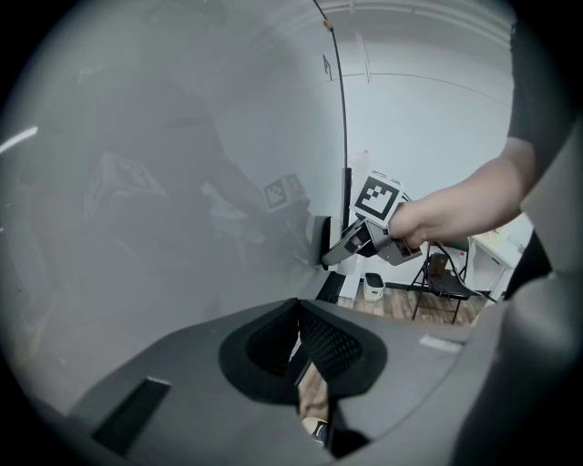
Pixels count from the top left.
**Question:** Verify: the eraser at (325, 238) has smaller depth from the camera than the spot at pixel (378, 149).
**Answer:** Yes

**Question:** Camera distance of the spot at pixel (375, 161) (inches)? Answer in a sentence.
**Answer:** The camera sees the spot at pixel (375, 161) at a depth of 40.3in.

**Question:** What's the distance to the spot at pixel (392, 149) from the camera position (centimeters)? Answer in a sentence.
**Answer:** From the viewpoint of this photo, the spot at pixel (392, 149) is 93.1cm away.

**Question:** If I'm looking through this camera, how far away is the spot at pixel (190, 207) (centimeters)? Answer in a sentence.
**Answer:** From the lens, the spot at pixel (190, 207) is about 6.7cm away.

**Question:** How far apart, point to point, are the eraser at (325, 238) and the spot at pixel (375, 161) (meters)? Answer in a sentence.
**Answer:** The 3D distance between the eraser at (325, 238) and the spot at pixel (375, 161) comes to 1.161m.

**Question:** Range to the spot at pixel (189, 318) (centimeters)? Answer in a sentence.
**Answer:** In this image, the depth of the spot at pixel (189, 318) is roughly 7.1cm.

